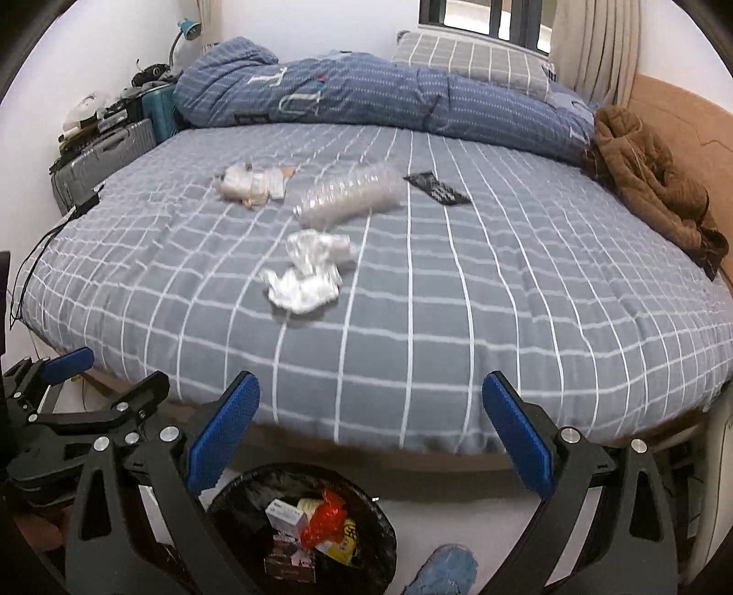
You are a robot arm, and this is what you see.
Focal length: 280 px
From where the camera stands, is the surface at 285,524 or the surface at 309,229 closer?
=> the surface at 309,229
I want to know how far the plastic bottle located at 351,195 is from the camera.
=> 32 cm
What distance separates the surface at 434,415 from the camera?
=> 19 cm
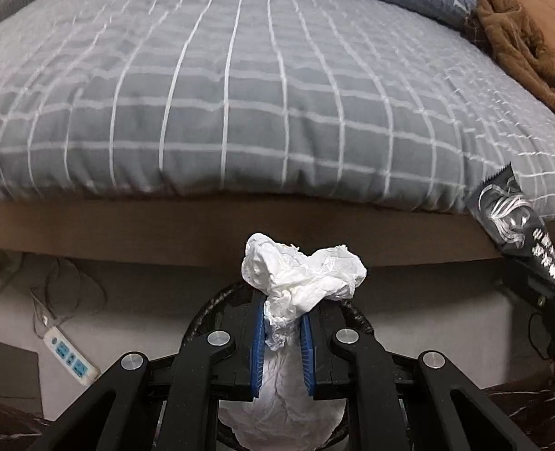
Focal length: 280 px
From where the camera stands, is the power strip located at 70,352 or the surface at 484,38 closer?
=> the power strip located at 70,352
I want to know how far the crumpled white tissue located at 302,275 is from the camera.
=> 10 cm
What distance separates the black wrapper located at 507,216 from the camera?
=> 14 cm
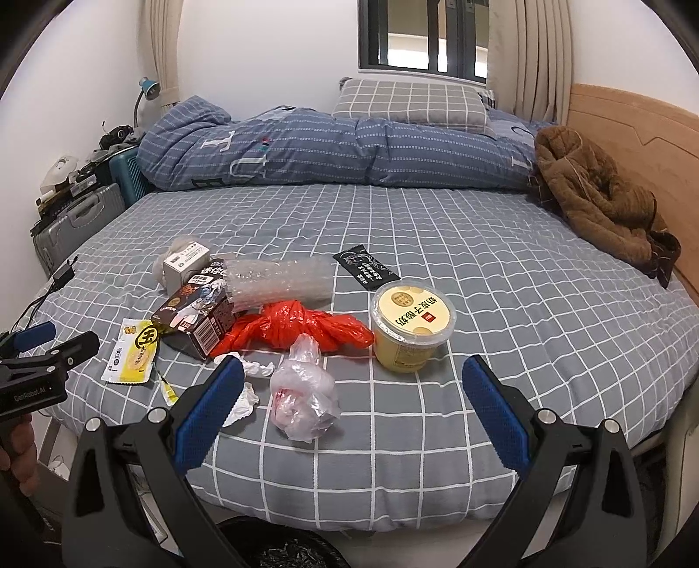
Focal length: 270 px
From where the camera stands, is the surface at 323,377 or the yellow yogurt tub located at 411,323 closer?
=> the surface at 323,377
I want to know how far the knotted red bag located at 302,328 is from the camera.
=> 28 cm
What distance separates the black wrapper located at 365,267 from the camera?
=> 43 cm
